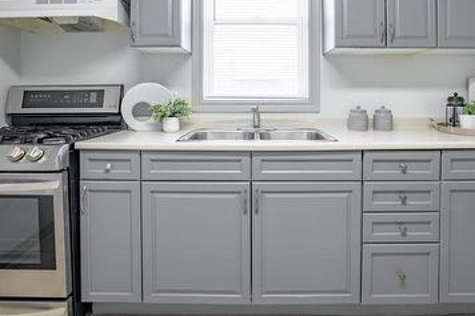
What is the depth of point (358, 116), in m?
2.53
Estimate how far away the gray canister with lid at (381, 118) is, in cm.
252.7
